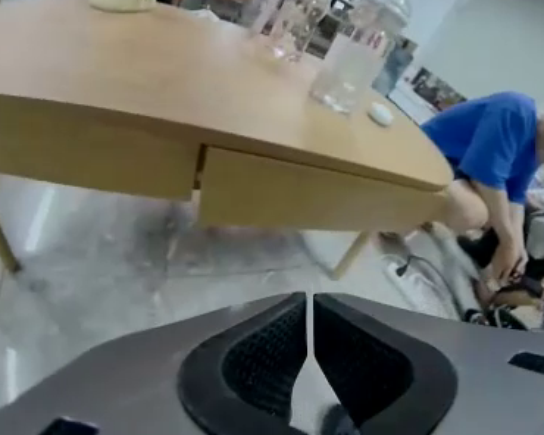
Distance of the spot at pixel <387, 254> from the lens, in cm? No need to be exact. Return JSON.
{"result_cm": 80}
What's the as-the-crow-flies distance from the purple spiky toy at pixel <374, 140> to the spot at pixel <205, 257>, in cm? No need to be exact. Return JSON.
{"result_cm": null}
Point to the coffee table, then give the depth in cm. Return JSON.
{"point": [127, 91], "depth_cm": 15}
